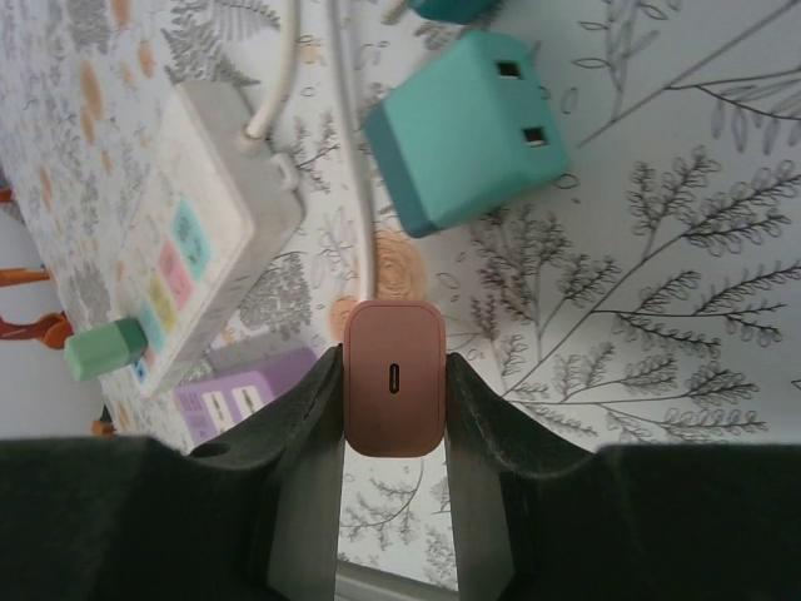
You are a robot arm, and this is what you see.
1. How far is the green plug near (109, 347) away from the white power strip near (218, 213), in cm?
Estimated: 19.2 cm.
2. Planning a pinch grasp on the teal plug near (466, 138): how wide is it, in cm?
I'd estimate 4.9 cm.
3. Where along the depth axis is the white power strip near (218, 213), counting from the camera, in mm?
I'd say 219 mm.
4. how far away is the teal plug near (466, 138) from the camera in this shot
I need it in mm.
Close to 122 mm.
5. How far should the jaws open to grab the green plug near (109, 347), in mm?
It measures about 34 mm.
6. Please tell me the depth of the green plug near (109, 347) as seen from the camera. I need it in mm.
Estimated at 346 mm.
